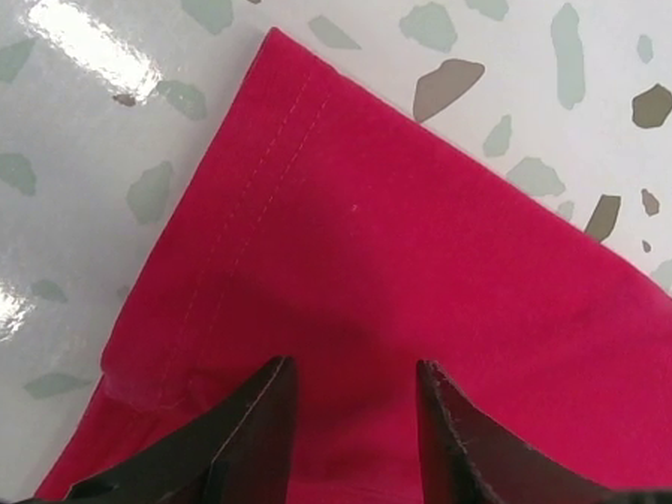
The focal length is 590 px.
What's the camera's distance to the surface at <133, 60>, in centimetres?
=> Close to 15.1 centimetres.
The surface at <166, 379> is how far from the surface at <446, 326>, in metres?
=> roughly 0.081 metres
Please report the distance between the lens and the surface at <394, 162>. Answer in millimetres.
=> I'd say 163 millimetres.
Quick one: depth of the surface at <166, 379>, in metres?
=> Depth: 0.151 metres.
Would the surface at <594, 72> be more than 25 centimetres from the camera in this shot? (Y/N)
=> N
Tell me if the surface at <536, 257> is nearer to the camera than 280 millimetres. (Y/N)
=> Y
